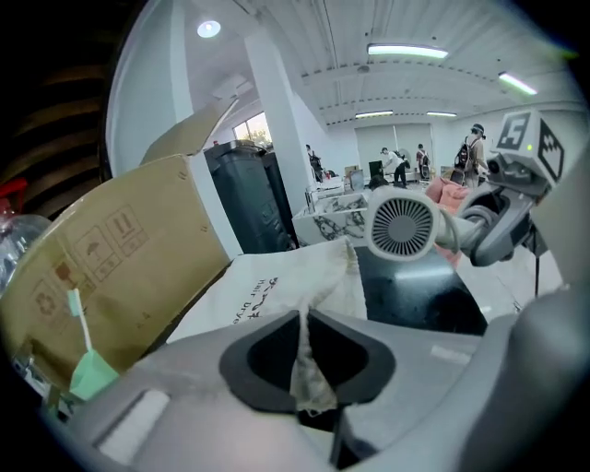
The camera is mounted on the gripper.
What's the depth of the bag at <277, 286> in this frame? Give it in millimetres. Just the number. 209
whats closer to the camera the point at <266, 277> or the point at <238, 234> point at <266, 277>
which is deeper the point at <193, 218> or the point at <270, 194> point at <270, 194>
